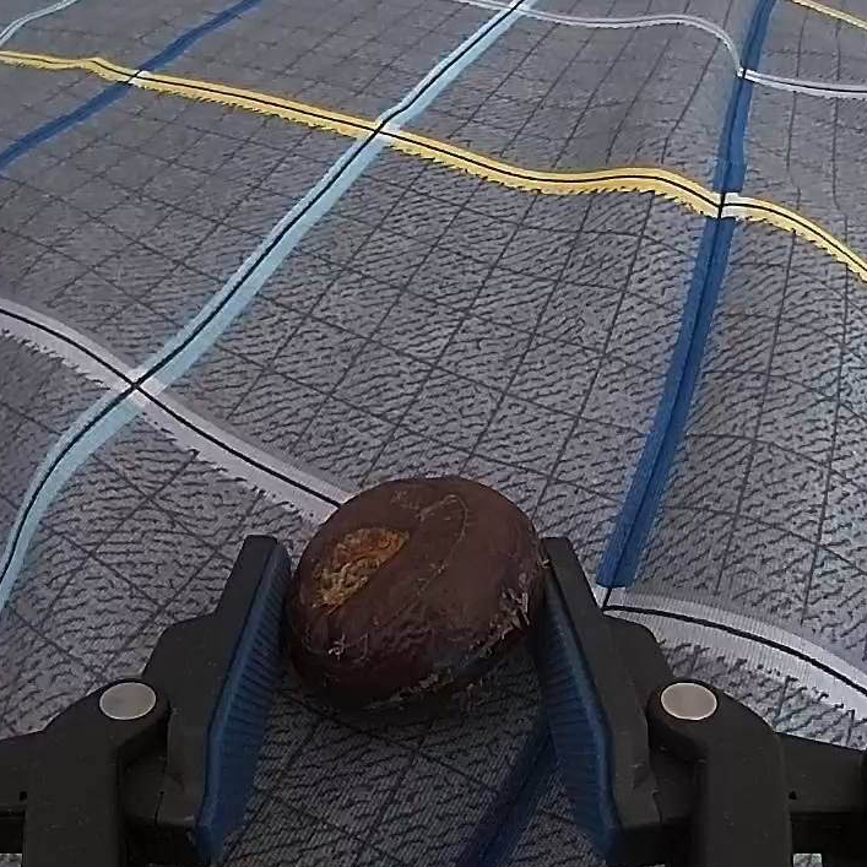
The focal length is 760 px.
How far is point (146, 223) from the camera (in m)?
0.195
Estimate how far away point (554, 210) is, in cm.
19.0
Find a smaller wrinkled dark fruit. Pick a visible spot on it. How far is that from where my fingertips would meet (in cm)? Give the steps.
Where the fingertips would meet: pixel (409, 567), depth ≈ 12.9 cm
Smaller wrinkled dark fruit: pixel (416, 583), depth ≈ 10.2 cm
Ahead = object depth - fingertip depth = 10.2 - 12.9 = -2.7 cm
Right of the fingertips ≈ 0.1 cm
Down from the fingertips ≈ -0.5 cm
Straight-line distance = √(ahead² + right² + down²) = √((-2.7)² + 0.1² + (-0.5)²) = 2.7 cm
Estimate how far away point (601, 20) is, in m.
0.268
